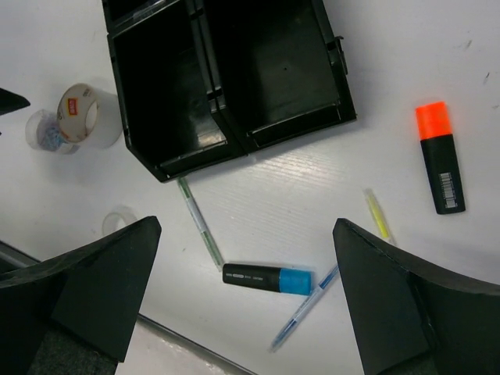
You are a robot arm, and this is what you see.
The forward offset of the blue pen @ (318,292) from the gripper's fingertips along the gripper's pointing direction is 4 centimetres.
The approach-axis offset between the TCP and the green pen @ (195,212) is 14 centimetres.
The lateral shift required before the jaws line up with the green pen @ (195,212) is 7 centimetres to the left.
